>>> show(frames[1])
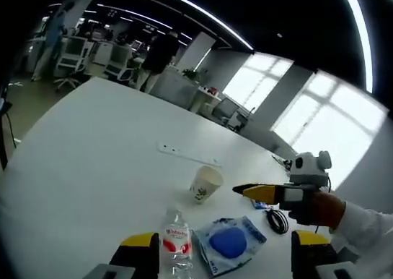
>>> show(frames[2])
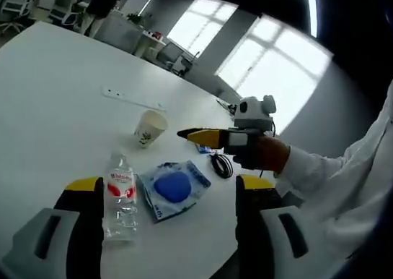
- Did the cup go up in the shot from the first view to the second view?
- yes
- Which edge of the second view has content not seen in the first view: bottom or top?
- bottom
